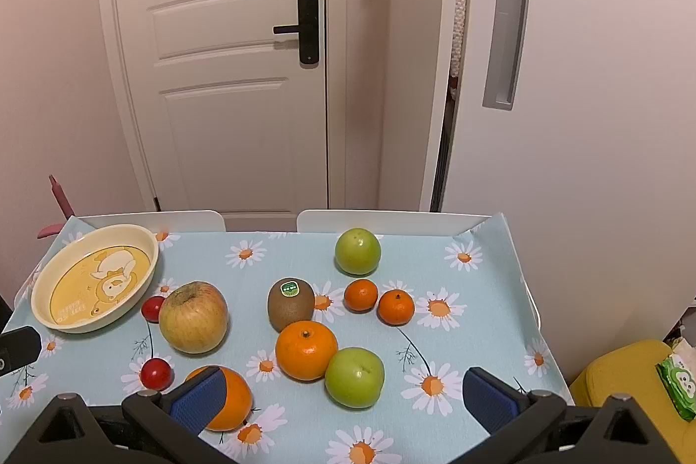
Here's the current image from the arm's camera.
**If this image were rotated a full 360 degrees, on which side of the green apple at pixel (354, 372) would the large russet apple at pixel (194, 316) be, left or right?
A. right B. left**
B.

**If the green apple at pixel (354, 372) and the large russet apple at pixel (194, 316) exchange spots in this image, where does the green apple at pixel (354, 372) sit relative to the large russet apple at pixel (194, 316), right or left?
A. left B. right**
A.

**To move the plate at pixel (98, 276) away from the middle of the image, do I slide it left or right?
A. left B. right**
A.

